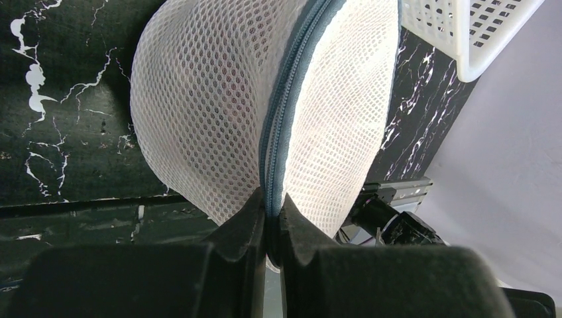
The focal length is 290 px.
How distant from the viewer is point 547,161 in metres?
0.539

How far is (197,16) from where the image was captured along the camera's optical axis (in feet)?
0.455

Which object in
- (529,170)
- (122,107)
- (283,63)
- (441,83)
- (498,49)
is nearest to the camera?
(283,63)

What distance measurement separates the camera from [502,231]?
59.4 centimetres

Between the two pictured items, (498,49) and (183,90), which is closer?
(183,90)

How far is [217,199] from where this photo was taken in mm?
157

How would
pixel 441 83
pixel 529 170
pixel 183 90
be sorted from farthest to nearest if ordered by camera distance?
pixel 529 170 > pixel 441 83 > pixel 183 90

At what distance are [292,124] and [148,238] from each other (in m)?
0.227

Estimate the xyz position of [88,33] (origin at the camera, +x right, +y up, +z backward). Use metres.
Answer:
(-0.112, 0.077, -0.169)

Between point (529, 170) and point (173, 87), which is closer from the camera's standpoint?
point (173, 87)

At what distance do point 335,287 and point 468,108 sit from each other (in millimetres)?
753

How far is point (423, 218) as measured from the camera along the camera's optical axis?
0.725 m

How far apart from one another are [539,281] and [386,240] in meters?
0.353

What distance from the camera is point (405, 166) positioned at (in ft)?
1.858

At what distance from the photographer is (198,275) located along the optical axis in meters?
0.033

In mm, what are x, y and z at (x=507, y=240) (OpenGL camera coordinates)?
(481, -163, -586)

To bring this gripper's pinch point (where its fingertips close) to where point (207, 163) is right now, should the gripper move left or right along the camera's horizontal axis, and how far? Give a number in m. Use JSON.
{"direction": "left", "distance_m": 0.034}

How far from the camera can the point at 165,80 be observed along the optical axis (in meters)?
0.152

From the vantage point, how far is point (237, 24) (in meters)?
0.126

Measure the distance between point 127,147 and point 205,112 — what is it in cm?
10.8

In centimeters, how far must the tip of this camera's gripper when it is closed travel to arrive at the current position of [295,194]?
1.9

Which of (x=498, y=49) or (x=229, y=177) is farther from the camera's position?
(x=498, y=49)

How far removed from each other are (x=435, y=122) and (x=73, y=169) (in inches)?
22.76

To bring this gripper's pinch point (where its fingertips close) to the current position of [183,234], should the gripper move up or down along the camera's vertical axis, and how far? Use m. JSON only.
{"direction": "down", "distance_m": 0.058}

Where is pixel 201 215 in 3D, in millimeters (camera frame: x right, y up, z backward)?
(-78, -57, -301)

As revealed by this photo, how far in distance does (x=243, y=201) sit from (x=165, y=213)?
154mm

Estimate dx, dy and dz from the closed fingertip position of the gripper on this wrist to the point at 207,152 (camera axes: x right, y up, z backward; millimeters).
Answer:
(-33, 22, 0)
